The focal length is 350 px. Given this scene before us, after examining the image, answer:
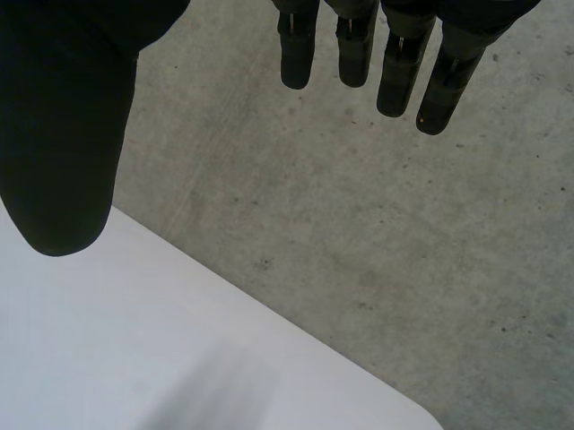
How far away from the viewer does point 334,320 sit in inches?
27.19

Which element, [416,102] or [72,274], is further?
[416,102]

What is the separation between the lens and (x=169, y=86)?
0.70 m

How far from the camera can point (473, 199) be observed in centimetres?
61.4

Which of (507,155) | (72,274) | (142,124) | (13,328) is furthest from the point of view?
(142,124)

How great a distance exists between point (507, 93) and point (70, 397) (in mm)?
729

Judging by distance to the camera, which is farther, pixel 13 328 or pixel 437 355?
pixel 437 355

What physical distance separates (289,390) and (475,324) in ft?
1.21

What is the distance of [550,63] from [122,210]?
0.83 meters

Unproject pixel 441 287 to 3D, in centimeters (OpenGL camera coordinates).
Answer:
(28.9, -13.7, -64.3)

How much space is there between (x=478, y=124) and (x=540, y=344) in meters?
0.40

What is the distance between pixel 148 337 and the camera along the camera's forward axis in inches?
17.84

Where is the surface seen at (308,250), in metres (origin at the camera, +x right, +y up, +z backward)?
(0.047, -0.074, -0.685)

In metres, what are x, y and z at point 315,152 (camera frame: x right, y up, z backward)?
(0.059, 0.111, -0.662)

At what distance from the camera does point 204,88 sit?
68.9 cm

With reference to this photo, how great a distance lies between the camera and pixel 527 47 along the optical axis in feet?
1.86

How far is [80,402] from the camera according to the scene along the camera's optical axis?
1.079 ft

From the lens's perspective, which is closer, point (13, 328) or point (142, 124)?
point (13, 328)

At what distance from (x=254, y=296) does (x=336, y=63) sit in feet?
1.56

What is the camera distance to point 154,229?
744 mm

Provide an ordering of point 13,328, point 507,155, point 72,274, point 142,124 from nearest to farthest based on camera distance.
point 13,328 < point 72,274 < point 507,155 < point 142,124

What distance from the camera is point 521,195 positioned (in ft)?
1.96

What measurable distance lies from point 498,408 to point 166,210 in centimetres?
74.1
